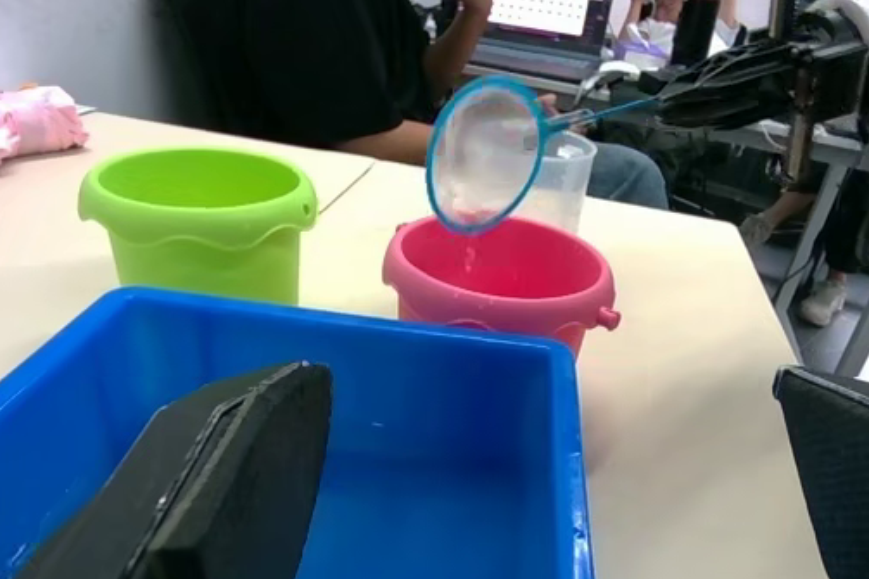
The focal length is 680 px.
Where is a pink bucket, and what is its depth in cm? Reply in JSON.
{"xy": [527, 279], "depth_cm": 37.7}
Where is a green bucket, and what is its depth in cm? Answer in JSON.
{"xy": [197, 220], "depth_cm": 32.5}
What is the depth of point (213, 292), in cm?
34.8
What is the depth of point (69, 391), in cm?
24.1
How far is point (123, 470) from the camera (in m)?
0.063
